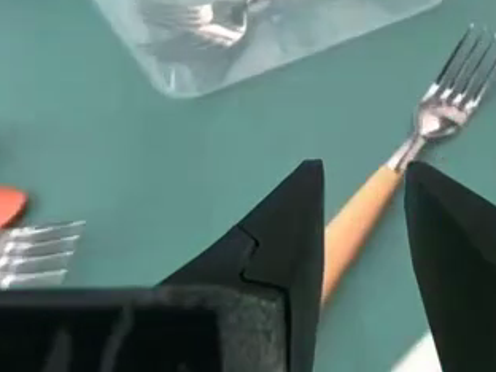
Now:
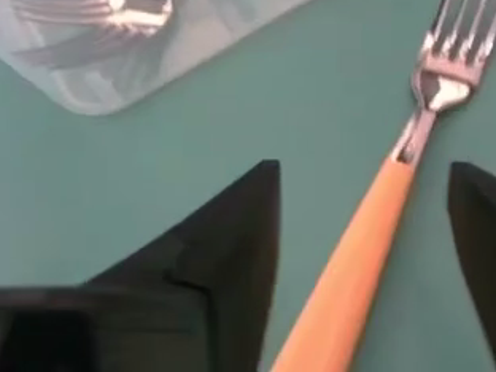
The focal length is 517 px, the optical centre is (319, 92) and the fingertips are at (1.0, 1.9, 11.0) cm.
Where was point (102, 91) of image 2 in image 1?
[186, 81]
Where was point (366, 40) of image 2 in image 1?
[386, 77]
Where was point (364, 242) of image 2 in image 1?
[353, 223]
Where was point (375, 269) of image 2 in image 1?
[357, 244]
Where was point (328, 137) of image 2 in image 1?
[344, 143]
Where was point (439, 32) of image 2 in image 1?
[442, 83]
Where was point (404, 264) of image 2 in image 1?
[382, 245]
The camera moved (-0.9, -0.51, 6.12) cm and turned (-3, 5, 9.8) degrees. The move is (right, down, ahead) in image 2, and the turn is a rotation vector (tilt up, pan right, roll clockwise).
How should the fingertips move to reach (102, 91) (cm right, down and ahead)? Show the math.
In image 1: (186, 81)
Lens distortion: small, but the parallax is too slight for a reliable depth
Depth by eye ≈ 18.6 cm
Right of the camera = (x - centre x) * depth / focal length = (102 - 319) * 18.6 / 517 = -7.8 cm
Down from the camera = (y - centre y) * depth / focal length = (91 - 92) * 18.6 / 517 = 0.0 cm
Offset = (right, down, depth) - fingertips = (-7.8, 0.0, 18.6) - (1.0, 1.9, 11.0) = (-8.8, -1.9, 7.6) cm
Would closing now pinch that exact spot? no
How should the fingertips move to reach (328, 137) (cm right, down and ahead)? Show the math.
In image 1: (344, 143)
Lens distortion: small
Without the rotation = (344, 143) rotated by (3, -5, -9.8) degrees = (305, 115)
Parallax in x = 305 - 328 = -23 px
Pixels from centre = 305 - 319 = -14 px
Depth = (focal length * move right - pixels from centre * move ahead) / parallax = (517 * (-0.9) - (-14) * 6.12) / (-23) = (-465.3 - (-85.68)) / (-23) = -379.62 / (-23) = 16.5 cm
Right of the camera = (x - centre x) * depth / focal length = (328 - 319) * 16.5 / 517 = 0.3 cm
Down from the camera = (y - centre y) * depth / focal length = (137 - 92) * 16.5 / 517 = 1.4 cm
Offset = (right, down, depth) - fingertips = (0.3, 1.4, 16.5) - (1.0, 1.9, 11.0) = (-0.7, -0.5, 5.5) cm
Would closing now pinch that exact spot? no
